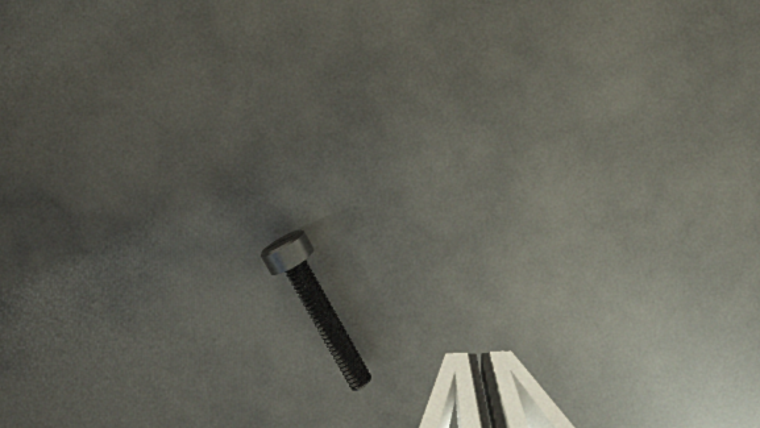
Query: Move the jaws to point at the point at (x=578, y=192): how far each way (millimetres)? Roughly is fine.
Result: 42 millimetres to the right and 14 millimetres up.
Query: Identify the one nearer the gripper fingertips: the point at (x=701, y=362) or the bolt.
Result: Closer one's the bolt.
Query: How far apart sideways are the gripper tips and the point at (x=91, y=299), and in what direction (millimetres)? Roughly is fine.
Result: Just about 121 millimetres to the left.
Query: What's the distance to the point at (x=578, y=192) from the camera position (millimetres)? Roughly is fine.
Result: Depth: 173 millimetres.
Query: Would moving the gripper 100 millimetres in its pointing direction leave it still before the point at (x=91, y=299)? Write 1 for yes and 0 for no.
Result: 0
